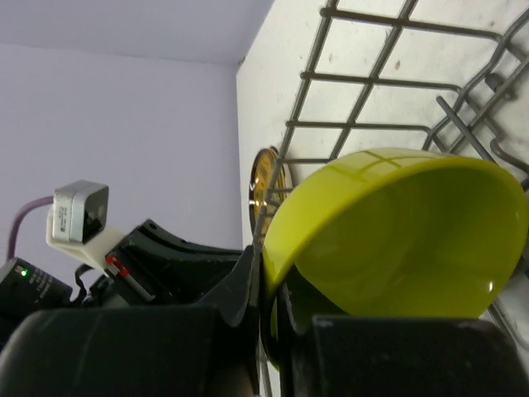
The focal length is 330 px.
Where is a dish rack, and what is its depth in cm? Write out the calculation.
Location: (500, 86)
Endpoints: (294, 101), (508, 101)
Apparent size = 508 - 294 = 214 px
True size: about 10.3 cm
Distance = focal length * true size / apparent size = 330 * 10.3 / 214 = 15.9 cm
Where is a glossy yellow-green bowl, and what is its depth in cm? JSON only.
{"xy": [397, 231], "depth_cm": 16.9}
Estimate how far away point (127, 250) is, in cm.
25.7
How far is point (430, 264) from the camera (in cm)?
16.5
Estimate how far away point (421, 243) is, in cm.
16.7
